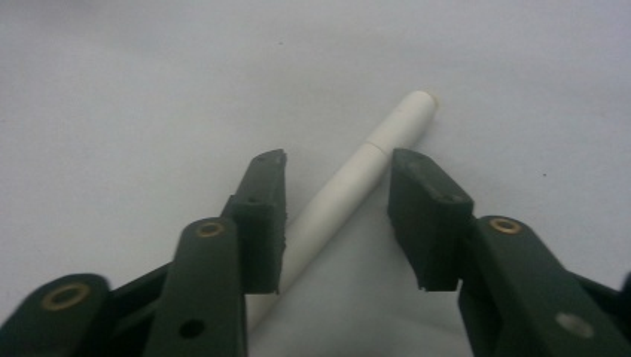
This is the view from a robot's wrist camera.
Q1. Give the depth of the pen at (356, 185) relative to the camera.
A1. 4.0 inches

Q2. Give the depth of the spot at pixel (546, 20) relative to the camera.
A2. 5.1 inches

Q3. Give the depth of the spot at pixel (293, 97) relative to the camera.
A3. 4.8 inches

Q4. Give the depth of the spot at pixel (351, 253) relative to the camera.
A4. 4.1 inches

Q5. Give the depth of the spot at pixel (133, 119) relative to the camera.
A5. 4.8 inches

Q6. Give the depth of the spot at pixel (540, 118) relative to the camera.
A6. 4.6 inches

Q7. What is the depth value of the spot at pixel (127, 223)?
A7. 4.3 inches

Q8. Depth estimate for the spot at pixel (479, 208), please.
A8. 4.2 inches

